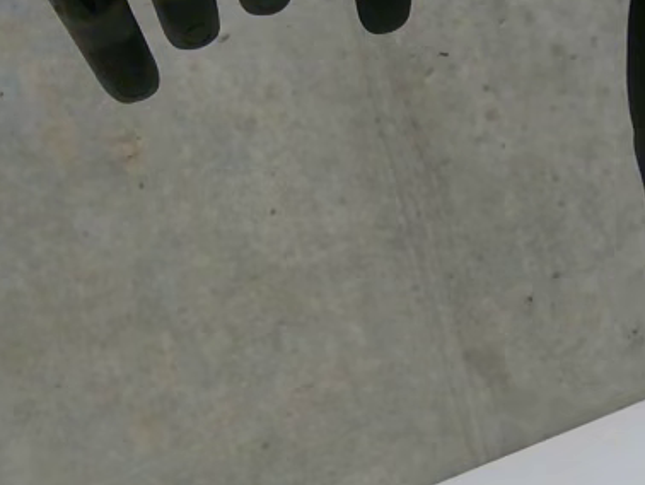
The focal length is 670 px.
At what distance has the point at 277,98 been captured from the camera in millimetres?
660

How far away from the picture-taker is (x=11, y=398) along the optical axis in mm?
634

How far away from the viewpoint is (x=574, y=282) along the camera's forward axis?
27.82 inches

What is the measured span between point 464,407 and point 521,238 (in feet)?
0.620

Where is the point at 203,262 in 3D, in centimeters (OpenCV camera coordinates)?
(-11.1, 1.9, 65.3)

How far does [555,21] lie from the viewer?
0.697 metres

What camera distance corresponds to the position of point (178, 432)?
0.653 metres

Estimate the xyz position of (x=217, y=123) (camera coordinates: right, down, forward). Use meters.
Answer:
(-0.098, -0.112, 0.653)

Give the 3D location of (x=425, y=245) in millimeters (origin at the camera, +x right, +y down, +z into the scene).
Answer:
(107, 3, 683)

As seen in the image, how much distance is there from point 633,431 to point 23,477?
1.935ft

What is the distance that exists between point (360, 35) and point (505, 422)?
0.430 metres

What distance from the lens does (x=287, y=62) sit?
0.661 metres

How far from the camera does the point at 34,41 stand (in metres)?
0.632

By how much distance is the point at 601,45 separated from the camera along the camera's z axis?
0.704 metres

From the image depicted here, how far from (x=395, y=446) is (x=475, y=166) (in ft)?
0.990

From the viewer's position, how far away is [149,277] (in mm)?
647

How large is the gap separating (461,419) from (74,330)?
1.281 ft

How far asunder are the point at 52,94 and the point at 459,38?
0.394 metres
